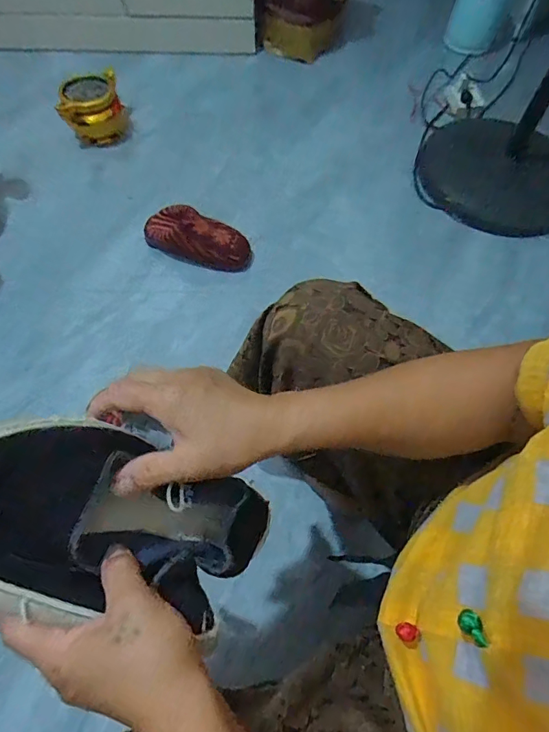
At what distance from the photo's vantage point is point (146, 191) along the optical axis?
3.989 ft

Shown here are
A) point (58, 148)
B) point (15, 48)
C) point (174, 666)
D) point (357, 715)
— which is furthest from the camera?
point (15, 48)

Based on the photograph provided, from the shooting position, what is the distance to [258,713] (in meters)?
0.32

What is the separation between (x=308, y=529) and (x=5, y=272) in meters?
0.88

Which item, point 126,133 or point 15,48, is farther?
point 15,48

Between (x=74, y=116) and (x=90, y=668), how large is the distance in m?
1.27

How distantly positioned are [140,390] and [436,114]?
1376 millimetres

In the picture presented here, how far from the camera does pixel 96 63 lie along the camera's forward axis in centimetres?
166.9

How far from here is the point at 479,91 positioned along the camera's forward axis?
1177mm

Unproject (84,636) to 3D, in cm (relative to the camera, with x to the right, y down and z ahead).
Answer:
(-10.7, 15.2, 24.9)

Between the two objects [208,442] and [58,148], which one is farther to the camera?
[58,148]

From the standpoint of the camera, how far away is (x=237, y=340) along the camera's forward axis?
0.93m

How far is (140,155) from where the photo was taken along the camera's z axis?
1274 mm

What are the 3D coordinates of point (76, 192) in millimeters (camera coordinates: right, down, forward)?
(-526, -461, 1169)

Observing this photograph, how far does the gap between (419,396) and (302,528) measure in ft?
1.49

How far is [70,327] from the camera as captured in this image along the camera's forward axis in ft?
3.05

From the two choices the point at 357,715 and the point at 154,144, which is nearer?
the point at 357,715

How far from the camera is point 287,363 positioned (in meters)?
0.39

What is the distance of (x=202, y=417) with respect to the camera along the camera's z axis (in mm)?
295

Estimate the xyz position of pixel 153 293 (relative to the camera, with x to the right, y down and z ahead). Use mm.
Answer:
(-264, -157, 958)

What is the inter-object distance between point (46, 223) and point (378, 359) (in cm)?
104.2

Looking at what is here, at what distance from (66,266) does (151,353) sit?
1.059ft

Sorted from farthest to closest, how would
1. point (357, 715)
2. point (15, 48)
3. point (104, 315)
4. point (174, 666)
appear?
point (15, 48)
point (104, 315)
point (357, 715)
point (174, 666)
